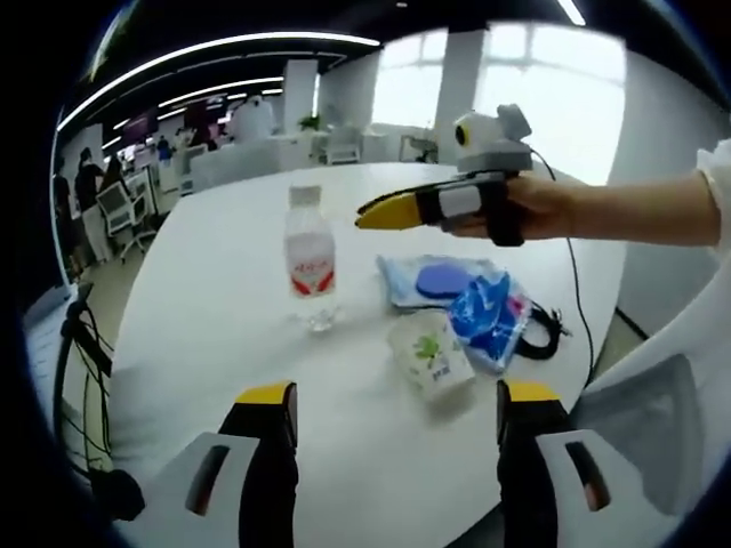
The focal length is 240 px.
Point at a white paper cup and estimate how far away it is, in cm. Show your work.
Location: (430, 356)
Edges: (399, 368), (457, 339)
Apparent size = √((457 − 399)² + (368 − 339)²) = 65 px
Physical size ≈ 6.3 cm
Depth = focal length × physical size ÷ apparent size = 240 × 6.3 ÷ 65 = 23.3 cm
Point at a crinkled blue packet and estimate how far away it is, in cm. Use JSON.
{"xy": [491, 313], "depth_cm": 29.9}
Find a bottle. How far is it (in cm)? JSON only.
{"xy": [308, 233], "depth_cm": 21.5}
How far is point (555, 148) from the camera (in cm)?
172.1
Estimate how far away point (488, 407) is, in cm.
22.7
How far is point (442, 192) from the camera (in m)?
0.18
